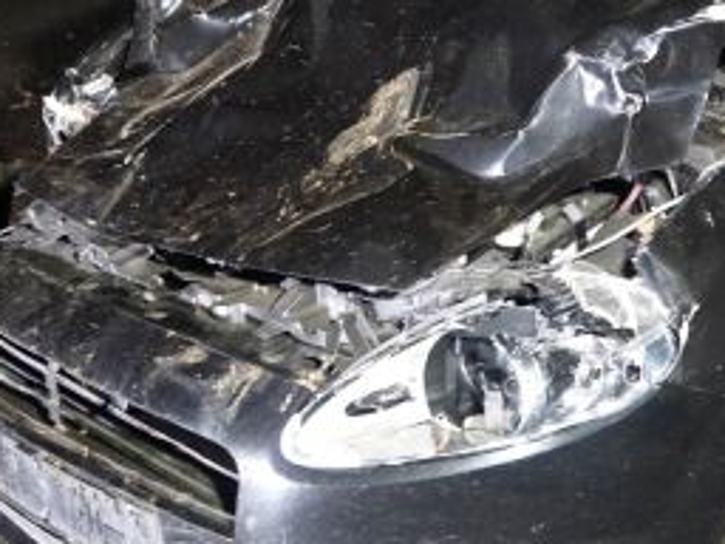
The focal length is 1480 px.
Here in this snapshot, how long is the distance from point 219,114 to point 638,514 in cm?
117

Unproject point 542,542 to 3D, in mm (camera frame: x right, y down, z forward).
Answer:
(277, 415, 2294)

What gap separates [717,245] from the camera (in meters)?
2.43

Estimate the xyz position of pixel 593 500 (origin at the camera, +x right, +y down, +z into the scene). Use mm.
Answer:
(357, 351, 2296)

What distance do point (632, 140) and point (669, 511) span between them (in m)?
0.69

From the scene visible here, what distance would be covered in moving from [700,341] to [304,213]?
28.6 inches

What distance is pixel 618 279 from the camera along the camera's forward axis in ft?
8.03

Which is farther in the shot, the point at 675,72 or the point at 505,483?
the point at 675,72

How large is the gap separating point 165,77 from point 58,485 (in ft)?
3.39

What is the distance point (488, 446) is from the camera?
90.3 inches

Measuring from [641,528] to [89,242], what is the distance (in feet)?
3.77

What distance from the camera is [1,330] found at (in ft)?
8.67

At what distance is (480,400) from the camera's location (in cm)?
237

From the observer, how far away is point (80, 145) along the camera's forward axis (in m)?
2.99

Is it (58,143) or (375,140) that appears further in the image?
(58,143)

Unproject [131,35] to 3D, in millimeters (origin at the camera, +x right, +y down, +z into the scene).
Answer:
(-549, -564, 3520)

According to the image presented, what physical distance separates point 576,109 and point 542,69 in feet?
0.42

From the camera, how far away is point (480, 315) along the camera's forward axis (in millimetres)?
2429

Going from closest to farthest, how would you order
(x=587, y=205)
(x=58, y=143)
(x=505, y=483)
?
(x=505, y=483)
(x=587, y=205)
(x=58, y=143)

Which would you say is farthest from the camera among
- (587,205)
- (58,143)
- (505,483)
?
(58,143)

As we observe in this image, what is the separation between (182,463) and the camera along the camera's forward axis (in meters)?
2.43

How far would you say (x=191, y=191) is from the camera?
2733mm

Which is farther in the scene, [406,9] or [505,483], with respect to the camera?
[406,9]
